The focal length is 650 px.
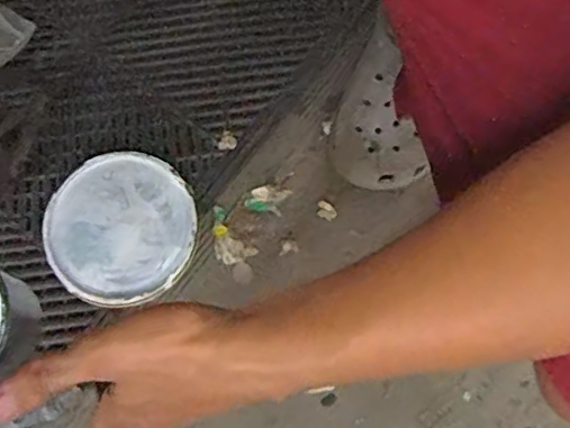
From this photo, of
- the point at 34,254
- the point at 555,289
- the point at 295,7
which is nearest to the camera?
the point at 555,289

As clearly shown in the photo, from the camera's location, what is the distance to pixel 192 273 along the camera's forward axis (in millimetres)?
656

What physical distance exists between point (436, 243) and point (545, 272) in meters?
0.05

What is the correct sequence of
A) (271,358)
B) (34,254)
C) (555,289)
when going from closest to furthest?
(555,289) < (271,358) < (34,254)

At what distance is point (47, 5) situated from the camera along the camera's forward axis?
70.0cm

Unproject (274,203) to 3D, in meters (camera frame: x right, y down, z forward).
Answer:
(-0.012, -0.012, 0.685)

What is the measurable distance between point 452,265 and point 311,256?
1.313 feet

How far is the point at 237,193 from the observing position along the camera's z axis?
0.67m

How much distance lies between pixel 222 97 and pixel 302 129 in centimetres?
9.4

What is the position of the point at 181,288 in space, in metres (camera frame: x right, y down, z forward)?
(-0.104, 0.072, 0.659)

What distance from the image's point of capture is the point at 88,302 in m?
0.63

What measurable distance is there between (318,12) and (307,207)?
216 mm

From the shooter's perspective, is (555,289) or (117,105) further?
(117,105)

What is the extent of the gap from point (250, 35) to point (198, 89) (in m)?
0.09

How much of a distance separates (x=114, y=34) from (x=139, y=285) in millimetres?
283

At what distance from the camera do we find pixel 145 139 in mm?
680

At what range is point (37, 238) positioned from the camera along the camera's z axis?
0.65m

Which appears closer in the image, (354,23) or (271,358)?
(271,358)

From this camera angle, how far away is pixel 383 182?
2.199 ft

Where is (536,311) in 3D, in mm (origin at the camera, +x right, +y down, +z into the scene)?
(97, 37, 269)

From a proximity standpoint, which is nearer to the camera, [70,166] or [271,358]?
[271,358]

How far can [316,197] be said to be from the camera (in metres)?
0.69

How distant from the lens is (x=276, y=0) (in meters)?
0.72
